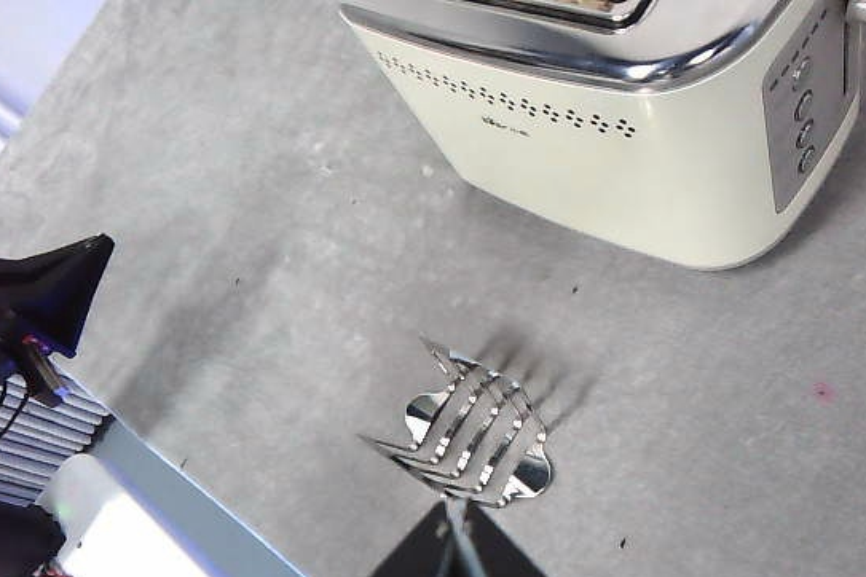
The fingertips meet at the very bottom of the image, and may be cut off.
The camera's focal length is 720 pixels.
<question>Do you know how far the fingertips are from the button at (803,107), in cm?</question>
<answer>30.0 cm</answer>
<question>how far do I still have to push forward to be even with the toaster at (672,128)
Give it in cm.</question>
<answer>21.8 cm</answer>
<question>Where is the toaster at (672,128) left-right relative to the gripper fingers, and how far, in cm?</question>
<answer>9.0 cm right</answer>
